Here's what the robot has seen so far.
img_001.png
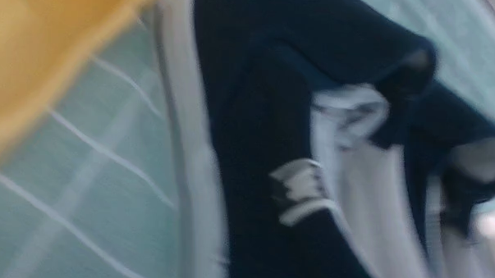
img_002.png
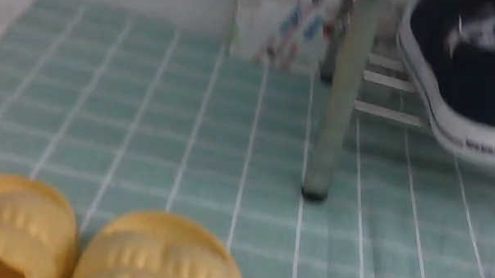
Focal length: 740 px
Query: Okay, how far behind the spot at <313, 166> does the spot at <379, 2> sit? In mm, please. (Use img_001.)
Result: Depth difference is 319 mm.
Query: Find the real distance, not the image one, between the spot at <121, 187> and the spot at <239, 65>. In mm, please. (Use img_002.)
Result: Approximately 266 mm.
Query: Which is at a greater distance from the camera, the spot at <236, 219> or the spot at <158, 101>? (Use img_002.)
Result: The spot at <158, 101> sits farther back.
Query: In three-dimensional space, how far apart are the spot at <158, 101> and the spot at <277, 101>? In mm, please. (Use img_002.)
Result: Best guess: 118 mm.
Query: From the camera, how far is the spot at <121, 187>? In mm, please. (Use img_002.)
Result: Roughly 541 mm.
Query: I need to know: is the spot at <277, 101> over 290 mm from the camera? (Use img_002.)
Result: Yes
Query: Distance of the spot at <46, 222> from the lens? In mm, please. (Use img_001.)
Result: That's 233 mm.
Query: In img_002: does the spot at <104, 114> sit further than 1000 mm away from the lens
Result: No
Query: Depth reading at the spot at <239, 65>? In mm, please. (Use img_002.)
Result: Estimated at 768 mm.
